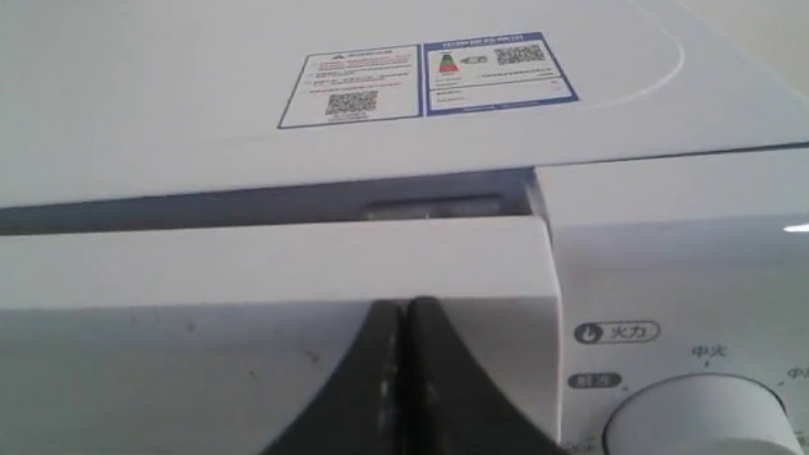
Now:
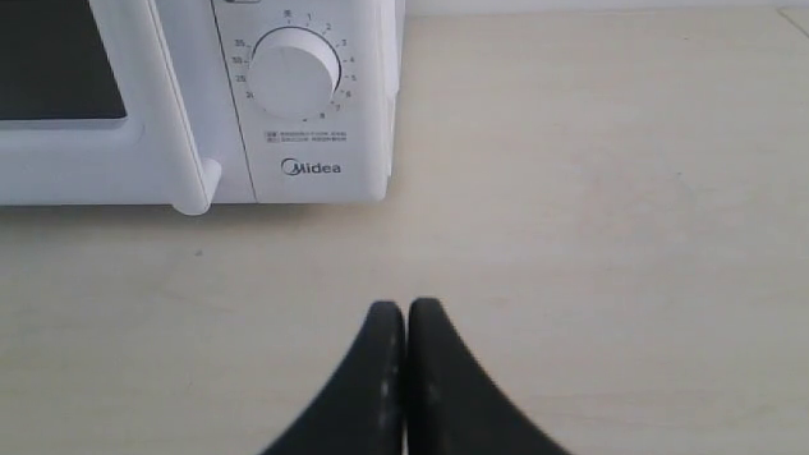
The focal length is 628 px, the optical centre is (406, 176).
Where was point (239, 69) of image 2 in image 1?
out of view
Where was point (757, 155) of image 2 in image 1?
out of view
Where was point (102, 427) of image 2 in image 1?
out of view
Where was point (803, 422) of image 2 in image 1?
out of view
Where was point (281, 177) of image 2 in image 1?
out of view
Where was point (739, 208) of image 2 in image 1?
out of view
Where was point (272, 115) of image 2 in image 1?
out of view
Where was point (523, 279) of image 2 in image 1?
out of view
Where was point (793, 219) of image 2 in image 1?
out of view
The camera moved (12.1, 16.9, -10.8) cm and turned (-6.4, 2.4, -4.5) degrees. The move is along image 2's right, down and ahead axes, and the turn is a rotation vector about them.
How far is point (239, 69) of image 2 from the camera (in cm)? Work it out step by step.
Same point in image 1: out of view, so can't triangulate
Depth by eye ≈ 33.1 cm
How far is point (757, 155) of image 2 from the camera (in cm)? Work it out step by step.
Same point in image 1: out of view, so can't triangulate
Depth by eye ≈ 43.4 cm
